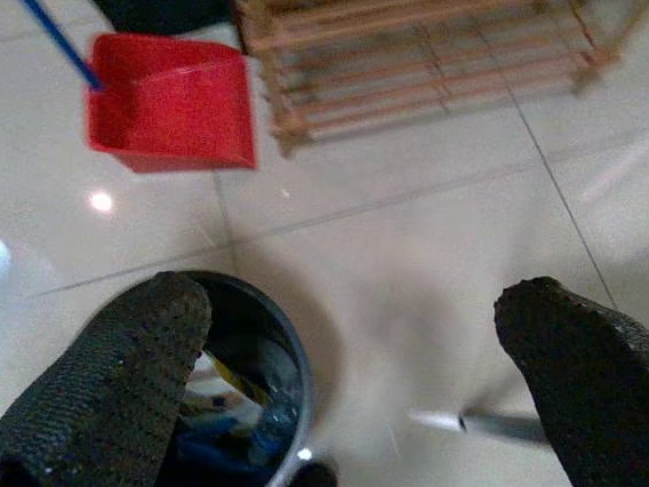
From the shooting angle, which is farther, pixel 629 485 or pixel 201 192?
pixel 201 192

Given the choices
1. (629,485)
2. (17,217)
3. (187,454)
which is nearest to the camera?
(629,485)

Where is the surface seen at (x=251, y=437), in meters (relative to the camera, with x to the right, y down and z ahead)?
(-0.092, 0.245, 0.573)

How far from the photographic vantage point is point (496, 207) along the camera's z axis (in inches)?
29.18

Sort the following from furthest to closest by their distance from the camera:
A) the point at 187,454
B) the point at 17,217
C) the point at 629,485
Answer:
1. the point at 17,217
2. the point at 187,454
3. the point at 629,485

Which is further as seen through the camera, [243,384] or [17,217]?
[17,217]

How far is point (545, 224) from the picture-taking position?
28.70 inches

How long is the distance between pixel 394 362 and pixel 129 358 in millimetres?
642

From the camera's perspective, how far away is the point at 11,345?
2.307 feet

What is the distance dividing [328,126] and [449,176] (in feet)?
0.722

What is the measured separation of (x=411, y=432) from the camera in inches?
25.41

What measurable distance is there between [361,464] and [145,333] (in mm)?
643

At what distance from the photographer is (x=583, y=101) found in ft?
2.556

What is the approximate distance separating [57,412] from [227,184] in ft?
2.415

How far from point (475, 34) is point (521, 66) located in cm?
9.6

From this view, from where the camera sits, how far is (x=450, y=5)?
0.589 m

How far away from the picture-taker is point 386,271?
71.8cm

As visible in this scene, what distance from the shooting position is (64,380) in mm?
63

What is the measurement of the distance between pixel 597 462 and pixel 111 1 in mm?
944

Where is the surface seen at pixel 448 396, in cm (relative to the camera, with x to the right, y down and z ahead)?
(18.0, 22.2, 65.6)

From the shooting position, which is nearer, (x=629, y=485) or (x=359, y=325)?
(x=629, y=485)

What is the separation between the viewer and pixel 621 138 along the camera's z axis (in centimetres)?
75.7

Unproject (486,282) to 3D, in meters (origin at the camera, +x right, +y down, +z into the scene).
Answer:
(0.251, 0.061, 0.705)
